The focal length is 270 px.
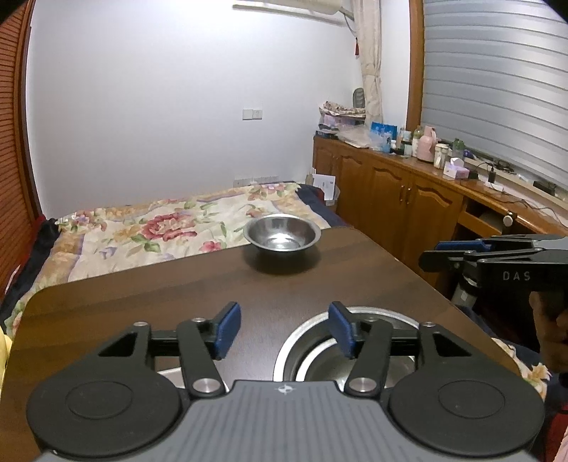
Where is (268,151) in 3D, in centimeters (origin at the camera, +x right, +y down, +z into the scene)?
(-15.8, -79.8, 211.9)

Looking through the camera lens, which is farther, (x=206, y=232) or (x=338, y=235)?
(x=206, y=232)

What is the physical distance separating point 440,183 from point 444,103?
0.756 meters

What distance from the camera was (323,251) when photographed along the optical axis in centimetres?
46.6

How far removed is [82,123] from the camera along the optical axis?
1.332m

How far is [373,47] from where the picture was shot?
1599mm

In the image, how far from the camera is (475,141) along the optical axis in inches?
49.93

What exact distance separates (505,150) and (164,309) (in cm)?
176.4

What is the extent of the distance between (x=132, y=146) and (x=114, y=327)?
1.832m

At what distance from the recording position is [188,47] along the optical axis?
1.427 metres

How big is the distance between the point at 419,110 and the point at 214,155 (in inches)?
63.35

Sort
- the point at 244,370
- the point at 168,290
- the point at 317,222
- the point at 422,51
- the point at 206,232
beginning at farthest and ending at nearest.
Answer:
the point at 422,51, the point at 317,222, the point at 206,232, the point at 168,290, the point at 244,370

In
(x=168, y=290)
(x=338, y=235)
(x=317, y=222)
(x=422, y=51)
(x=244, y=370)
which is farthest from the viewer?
(x=422, y=51)

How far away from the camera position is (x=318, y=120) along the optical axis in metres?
2.146

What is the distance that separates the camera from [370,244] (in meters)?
0.497

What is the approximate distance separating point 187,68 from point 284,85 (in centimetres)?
78.6

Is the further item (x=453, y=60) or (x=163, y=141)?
(x=163, y=141)

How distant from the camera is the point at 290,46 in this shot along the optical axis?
1.713 m

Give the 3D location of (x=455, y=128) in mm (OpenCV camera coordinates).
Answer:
(1116, -795, 1376)

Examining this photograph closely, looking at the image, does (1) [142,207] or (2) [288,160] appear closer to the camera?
(1) [142,207]

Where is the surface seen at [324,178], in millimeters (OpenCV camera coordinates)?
(293, -556, 2084)

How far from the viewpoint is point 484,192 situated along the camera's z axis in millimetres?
1006

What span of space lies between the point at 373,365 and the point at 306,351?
17.6cm
